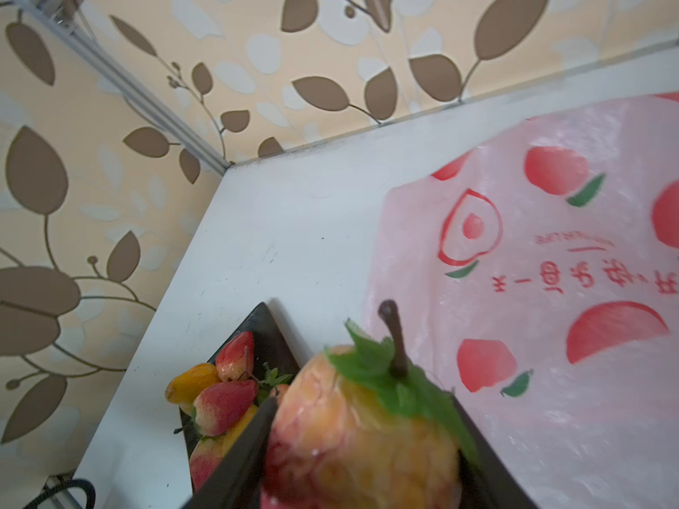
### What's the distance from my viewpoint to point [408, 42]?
441 millimetres

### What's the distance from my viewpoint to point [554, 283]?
211 millimetres

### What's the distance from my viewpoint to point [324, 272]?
460 millimetres

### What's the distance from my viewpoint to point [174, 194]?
784 millimetres

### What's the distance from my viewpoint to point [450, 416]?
78 millimetres

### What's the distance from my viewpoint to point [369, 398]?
68 millimetres

